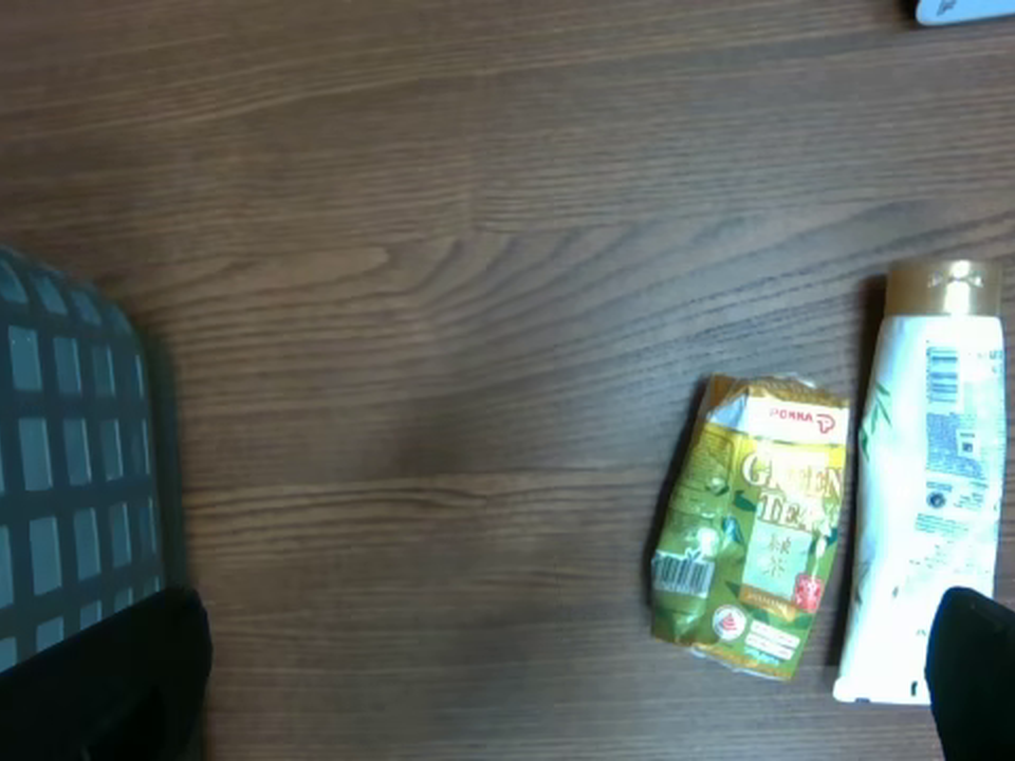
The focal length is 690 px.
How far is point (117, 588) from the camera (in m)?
0.284
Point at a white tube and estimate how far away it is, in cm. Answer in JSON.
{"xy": [931, 432], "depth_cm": 30.5}
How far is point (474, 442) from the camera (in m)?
0.358
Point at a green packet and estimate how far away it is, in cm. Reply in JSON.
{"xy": [745, 557], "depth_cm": 31.0}
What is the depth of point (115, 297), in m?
0.373
